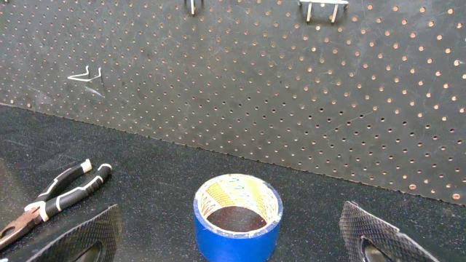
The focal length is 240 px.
> How far are you from the pliers? Measure from the fingertips. (in cm) Leave out the unit.
28.6
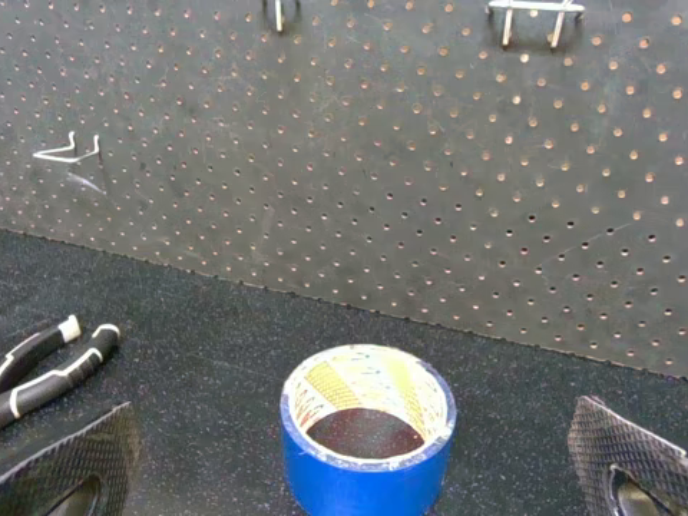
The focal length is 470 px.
> How far are you from the pliers? Measure from the fingertips. (in cm) Leave out the unit.
28.6
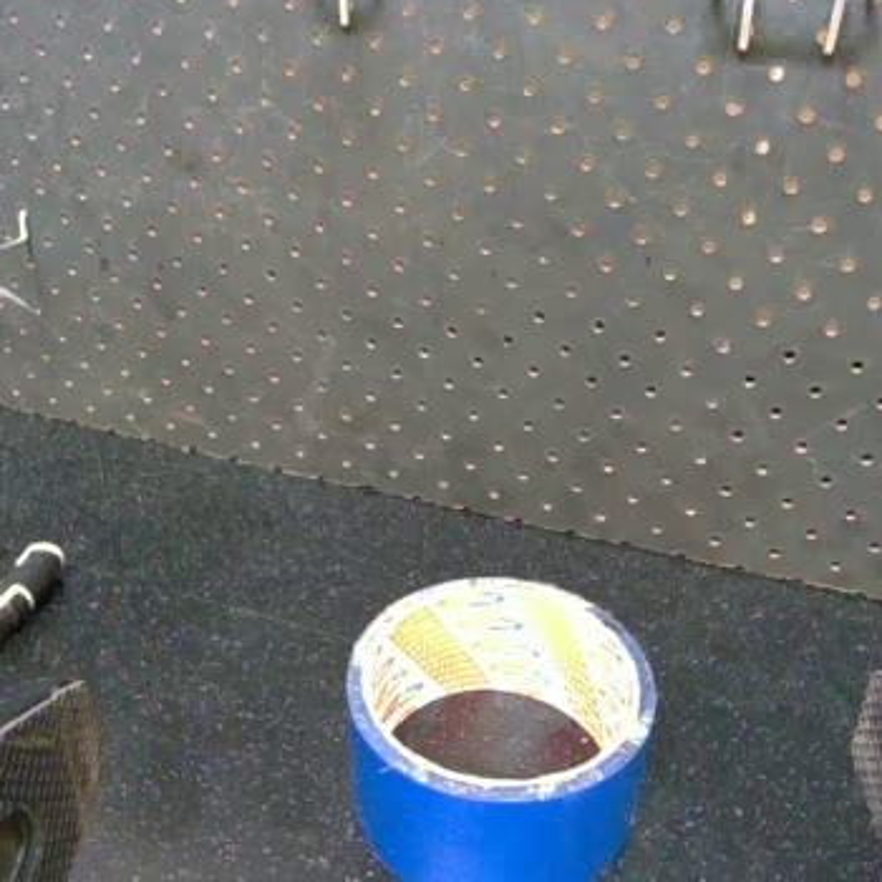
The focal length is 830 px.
> How far are you from the tape roll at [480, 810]? Measure from the fingertips. (in cm) Leave out the unit.
12.7
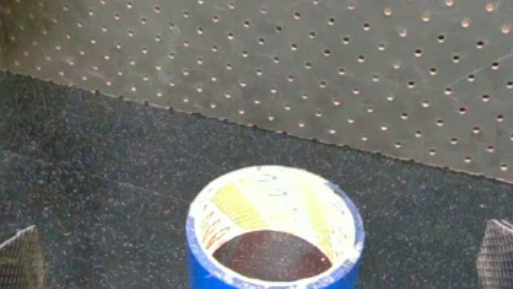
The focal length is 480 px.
> How far are you from the pegboard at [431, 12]? Measure from the fingertips. (in cm) Leave out the unit.
26.6
